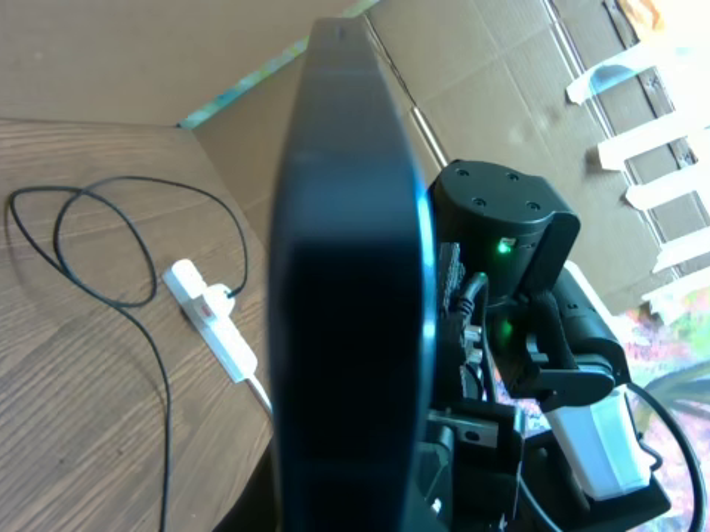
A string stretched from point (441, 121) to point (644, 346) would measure 67.2 cm.
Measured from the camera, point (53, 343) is 48.9 cm away.
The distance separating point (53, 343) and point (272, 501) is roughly 52.8 cm.
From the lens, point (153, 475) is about 51.9 cm away.
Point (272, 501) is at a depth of 6.0 cm.
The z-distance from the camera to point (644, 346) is 108.0 cm.
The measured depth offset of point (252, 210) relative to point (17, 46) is 62.6 cm.
